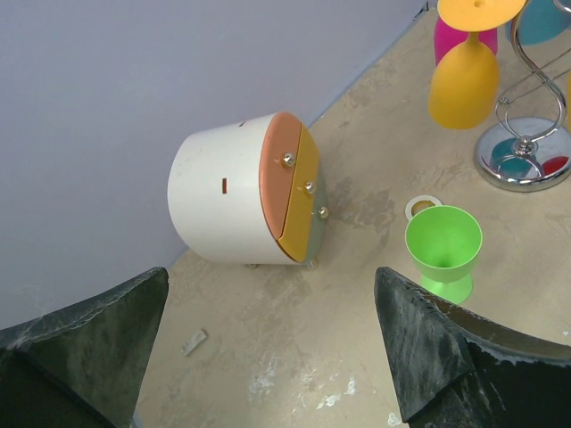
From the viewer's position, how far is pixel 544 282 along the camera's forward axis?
0.484 metres

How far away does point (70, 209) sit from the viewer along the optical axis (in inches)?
23.26

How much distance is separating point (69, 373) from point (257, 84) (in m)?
0.692

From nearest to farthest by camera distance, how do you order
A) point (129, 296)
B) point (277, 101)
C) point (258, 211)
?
1. point (129, 296)
2. point (258, 211)
3. point (277, 101)

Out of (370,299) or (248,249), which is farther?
(370,299)

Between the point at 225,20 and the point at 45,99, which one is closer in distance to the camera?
the point at 45,99

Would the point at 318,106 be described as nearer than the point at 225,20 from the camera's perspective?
No

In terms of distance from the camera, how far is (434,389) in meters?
0.089

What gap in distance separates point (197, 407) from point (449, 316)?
61.8 cm

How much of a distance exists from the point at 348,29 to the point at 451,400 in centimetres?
84.6

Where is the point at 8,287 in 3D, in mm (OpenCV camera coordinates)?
(-482, 121, 588)

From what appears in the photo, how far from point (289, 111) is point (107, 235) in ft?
1.516

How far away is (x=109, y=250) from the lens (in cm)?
67.4

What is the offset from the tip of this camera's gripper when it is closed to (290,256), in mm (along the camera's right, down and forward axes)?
(9, 34, 369)

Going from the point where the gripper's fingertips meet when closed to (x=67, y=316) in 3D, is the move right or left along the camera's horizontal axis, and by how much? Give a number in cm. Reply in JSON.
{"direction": "left", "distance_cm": 5.0}

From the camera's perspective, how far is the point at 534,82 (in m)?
0.649

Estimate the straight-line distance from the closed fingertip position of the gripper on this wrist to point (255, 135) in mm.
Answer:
371

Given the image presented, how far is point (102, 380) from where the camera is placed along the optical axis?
0.095 metres

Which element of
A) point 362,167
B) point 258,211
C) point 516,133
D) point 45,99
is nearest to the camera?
point 258,211

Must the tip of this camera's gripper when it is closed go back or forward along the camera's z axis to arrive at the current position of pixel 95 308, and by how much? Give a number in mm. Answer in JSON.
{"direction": "back", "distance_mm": 53}

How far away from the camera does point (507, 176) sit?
560 millimetres

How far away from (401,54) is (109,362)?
90.8cm

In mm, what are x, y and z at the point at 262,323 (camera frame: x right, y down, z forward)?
(-49, 191, 623)

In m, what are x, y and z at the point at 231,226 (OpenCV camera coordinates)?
(-0.083, 0.014, 0.494)

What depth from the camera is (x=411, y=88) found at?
76.1 centimetres

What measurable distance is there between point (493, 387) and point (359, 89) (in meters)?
0.840

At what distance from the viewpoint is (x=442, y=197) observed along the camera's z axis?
60.7 cm
